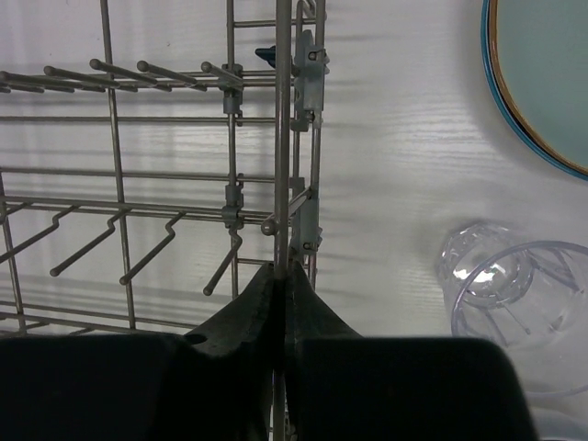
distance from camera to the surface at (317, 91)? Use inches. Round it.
Roughly 7 inches
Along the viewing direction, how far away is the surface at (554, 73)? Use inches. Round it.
Roughly 8 inches
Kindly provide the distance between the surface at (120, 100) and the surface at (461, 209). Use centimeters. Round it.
Roughly 27 centimeters
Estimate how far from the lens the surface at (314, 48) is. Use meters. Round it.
Roughly 0.17 meters
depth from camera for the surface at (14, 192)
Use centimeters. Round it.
Roughly 32 centimeters
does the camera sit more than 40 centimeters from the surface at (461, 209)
No
